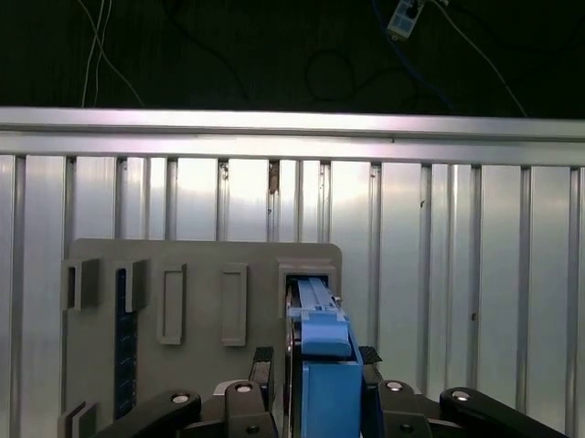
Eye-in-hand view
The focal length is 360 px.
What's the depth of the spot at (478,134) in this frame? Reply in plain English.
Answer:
The estimated depth of the spot at (478,134) from the camera is 11.1 inches.
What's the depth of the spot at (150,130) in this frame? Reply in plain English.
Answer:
The estimated depth of the spot at (150,130) from the camera is 11.2 inches.
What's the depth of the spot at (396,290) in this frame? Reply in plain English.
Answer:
The estimated depth of the spot at (396,290) from the camera is 11.2 inches.
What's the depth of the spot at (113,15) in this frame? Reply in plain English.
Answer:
The estimated depth of the spot at (113,15) from the camera is 44.3 inches.
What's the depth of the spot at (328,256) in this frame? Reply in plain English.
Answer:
The estimated depth of the spot at (328,256) from the camera is 10.8 inches.
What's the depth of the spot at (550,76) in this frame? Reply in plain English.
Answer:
The estimated depth of the spot at (550,76) from the camera is 43.9 inches.
